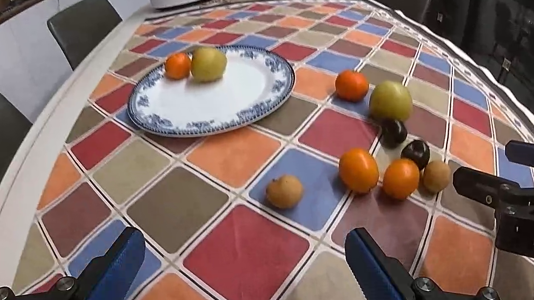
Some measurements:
1. Of the larger yellow-green fruit @ [390, 98] or the brown fruit @ [284, 190], which one would someone be wrong to call the one on the right in this photo?
the brown fruit
2. To bring the brown fruit @ [284, 190] horizontally closer to the larger yellow-green fruit @ [390, 98], is moving it leftward in the image the wrong way?
yes
3. Would cropping away the left half of this picture keep the small orange @ [357, 167] in view?
yes
4. With columns numbered from the right edge, is the column shift that would bring the small orange @ [357, 167] to the centre negative or positive?
positive
5. Suppose the photo is turned upside down. Does the brown fruit @ [284, 190] end up nearer the bottom than the larger yellow-green fruit @ [390, 98]?
no
6. If this photo were rotated 180 degrees, which would then sit nearer the top edge, the larger yellow-green fruit @ [390, 98] or the brown fruit @ [284, 190]?
the brown fruit
